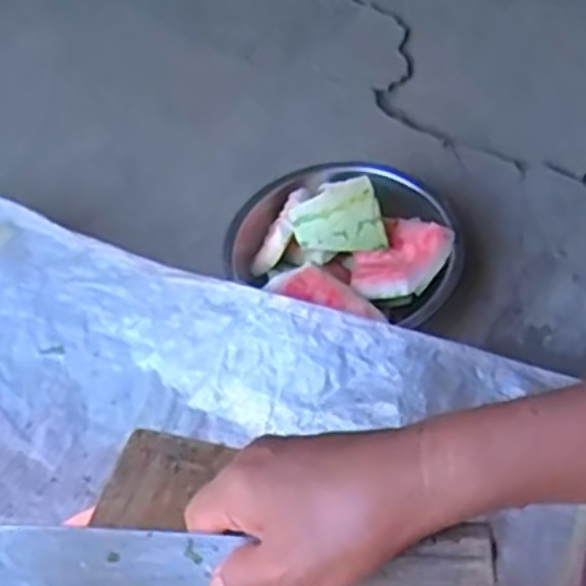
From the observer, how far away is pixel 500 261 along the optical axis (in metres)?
0.97

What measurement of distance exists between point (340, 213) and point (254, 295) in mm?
133

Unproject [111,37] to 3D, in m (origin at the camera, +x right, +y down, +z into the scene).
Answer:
(-0.284, -0.400, 1.295)

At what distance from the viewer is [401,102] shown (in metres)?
1.17

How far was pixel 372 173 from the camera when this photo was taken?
3.173 ft

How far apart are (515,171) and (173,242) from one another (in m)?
0.45

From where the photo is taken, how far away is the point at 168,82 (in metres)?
1.22

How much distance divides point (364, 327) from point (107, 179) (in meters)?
0.48

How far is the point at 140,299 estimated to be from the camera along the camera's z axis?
3.081 feet

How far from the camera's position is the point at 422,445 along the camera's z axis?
0.33 m

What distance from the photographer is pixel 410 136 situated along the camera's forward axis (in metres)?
1.10

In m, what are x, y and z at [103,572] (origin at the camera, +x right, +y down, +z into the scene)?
(-0.094, 0.139, 0.413)

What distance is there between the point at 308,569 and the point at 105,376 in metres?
0.63

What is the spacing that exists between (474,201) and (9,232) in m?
0.58

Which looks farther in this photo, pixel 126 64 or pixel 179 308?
pixel 126 64

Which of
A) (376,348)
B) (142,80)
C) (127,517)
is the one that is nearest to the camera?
(127,517)

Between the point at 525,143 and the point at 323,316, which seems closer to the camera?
the point at 323,316

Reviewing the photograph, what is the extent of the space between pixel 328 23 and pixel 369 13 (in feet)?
0.24

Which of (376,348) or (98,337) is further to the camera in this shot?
(98,337)

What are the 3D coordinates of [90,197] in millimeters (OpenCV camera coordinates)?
(-272, -128, 1113)

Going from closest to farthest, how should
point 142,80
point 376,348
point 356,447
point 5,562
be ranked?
point 356,447 → point 5,562 → point 376,348 → point 142,80

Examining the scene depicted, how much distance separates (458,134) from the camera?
3.686ft

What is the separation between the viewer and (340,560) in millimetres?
323
